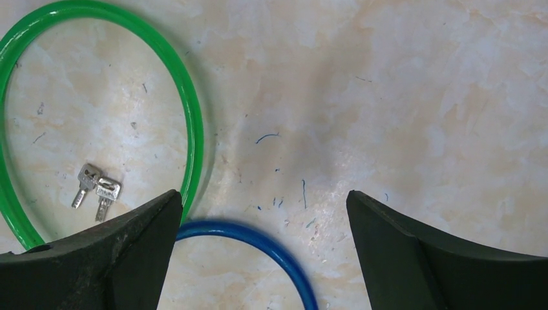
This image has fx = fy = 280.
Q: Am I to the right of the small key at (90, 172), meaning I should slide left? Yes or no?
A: Yes.
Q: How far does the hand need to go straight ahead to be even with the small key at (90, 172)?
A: 60 millimeters.
